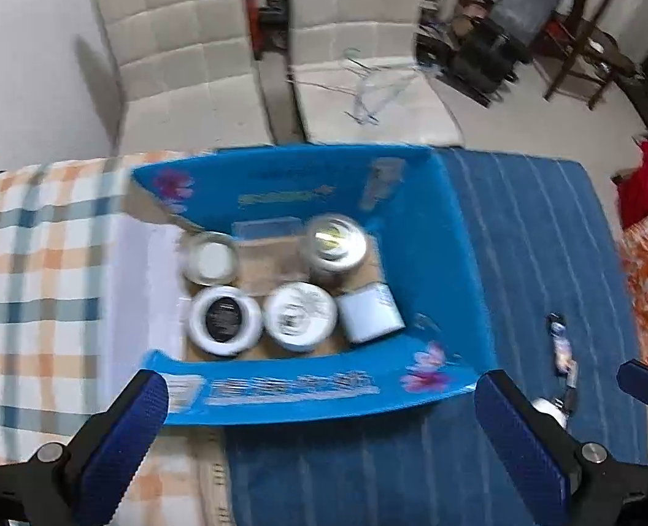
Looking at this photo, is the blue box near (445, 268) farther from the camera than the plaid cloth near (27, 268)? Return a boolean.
False
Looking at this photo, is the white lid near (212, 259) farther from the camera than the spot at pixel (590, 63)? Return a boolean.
False
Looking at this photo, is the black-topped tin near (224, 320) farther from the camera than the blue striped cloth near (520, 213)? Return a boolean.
False
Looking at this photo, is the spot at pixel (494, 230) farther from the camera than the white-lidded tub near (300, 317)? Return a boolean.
True
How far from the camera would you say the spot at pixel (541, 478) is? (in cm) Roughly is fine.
~7 cm
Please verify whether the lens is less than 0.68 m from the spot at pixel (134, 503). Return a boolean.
True
